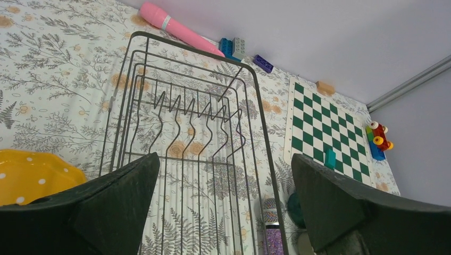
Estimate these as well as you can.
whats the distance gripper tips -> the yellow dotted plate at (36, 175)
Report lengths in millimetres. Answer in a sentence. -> The distance separating the yellow dotted plate at (36, 175) from the fingertips is 319 millimetres.
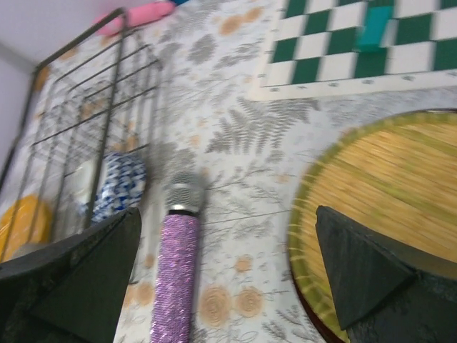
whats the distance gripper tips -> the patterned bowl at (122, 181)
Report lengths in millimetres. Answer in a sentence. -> The distance separating the patterned bowl at (122, 181) from the fingertips is 288 millimetres.
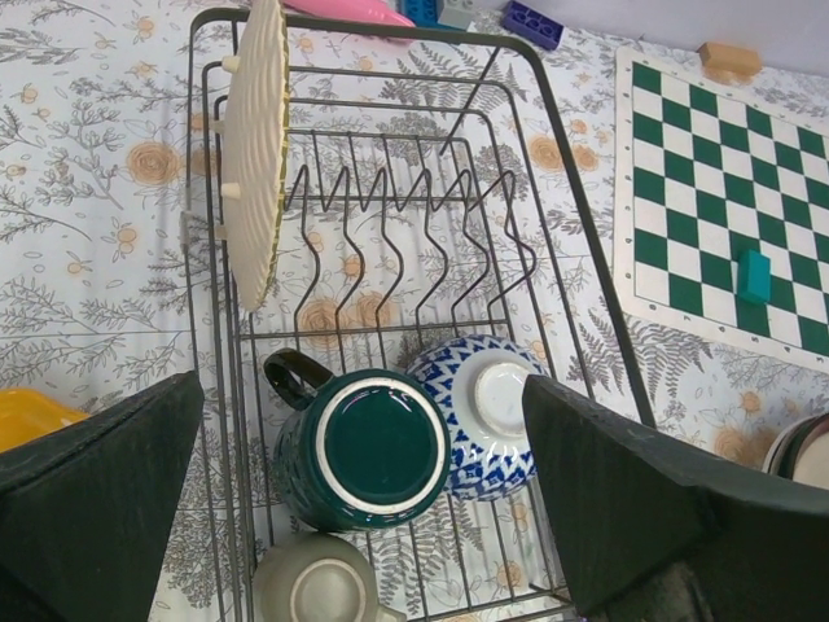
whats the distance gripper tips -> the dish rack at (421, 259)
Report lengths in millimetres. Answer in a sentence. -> The distance separating the dish rack at (421, 259) from the fingertips is 322 millimetres.
